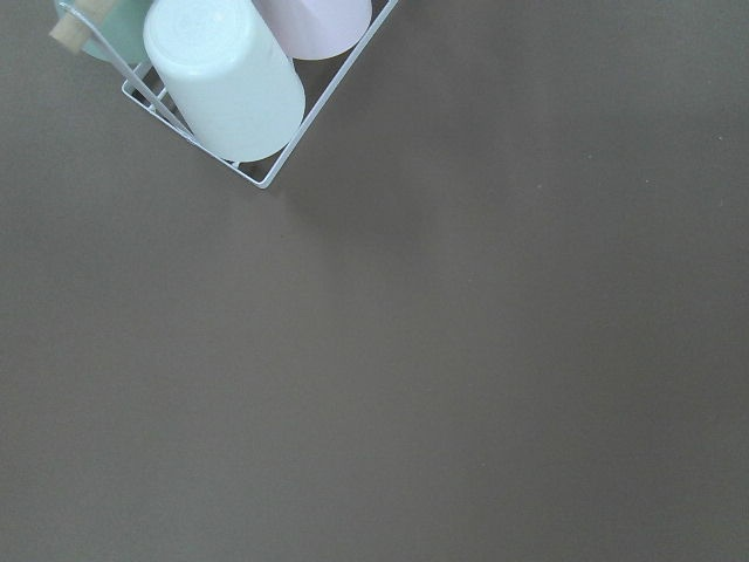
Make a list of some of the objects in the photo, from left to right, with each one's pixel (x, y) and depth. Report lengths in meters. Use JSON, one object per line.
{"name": "white wire rack", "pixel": [142, 86], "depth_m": 0.314}
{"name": "white plastic cup", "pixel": [224, 69], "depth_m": 0.267}
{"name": "white plastic cup", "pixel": [306, 29], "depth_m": 0.321}

